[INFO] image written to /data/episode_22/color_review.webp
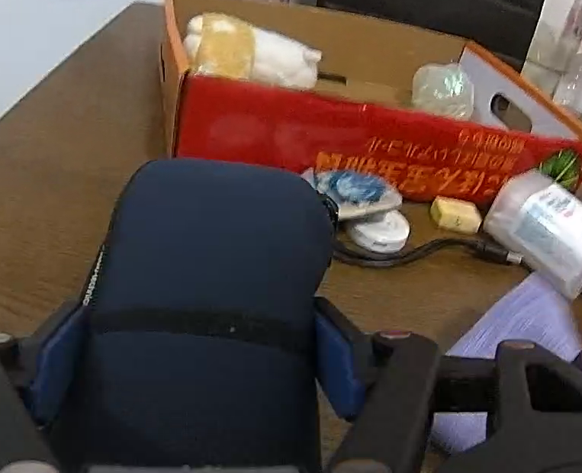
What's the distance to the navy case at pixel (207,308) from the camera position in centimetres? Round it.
12 cm.
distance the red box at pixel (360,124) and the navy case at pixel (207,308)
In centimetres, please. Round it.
24 cm.
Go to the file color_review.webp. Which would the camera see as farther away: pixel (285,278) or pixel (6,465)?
Pixel (285,278).
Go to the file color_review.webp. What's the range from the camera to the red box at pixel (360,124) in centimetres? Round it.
34 cm.
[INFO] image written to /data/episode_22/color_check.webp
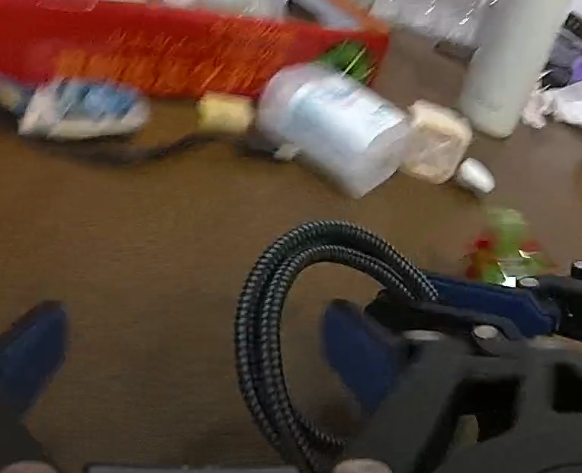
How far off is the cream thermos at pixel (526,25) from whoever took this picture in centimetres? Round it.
45 cm.
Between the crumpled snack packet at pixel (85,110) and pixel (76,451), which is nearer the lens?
Pixel (76,451).
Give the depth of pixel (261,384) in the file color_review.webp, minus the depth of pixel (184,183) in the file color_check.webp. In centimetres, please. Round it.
-18 cm.
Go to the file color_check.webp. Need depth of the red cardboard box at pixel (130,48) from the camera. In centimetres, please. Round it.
31 cm.
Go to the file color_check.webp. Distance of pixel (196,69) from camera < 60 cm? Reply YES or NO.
YES.
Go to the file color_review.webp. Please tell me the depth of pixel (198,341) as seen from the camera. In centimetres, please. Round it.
12 cm.
